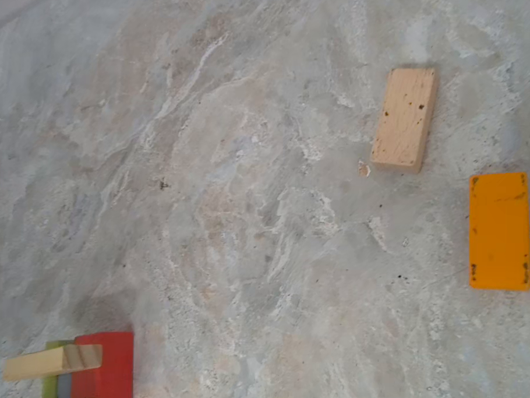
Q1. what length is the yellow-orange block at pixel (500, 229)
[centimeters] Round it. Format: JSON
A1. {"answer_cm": 6}

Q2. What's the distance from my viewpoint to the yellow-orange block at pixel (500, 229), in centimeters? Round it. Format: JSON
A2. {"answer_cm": 21}

